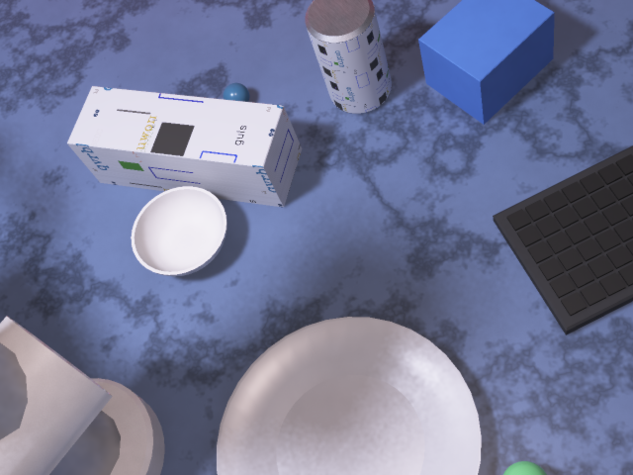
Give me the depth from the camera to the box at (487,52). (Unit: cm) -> 83.2 cm
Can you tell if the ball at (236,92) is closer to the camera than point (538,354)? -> no
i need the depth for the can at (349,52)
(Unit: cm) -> 83.1 cm
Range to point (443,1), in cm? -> 96.5 cm
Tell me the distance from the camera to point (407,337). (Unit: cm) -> 77.6 cm
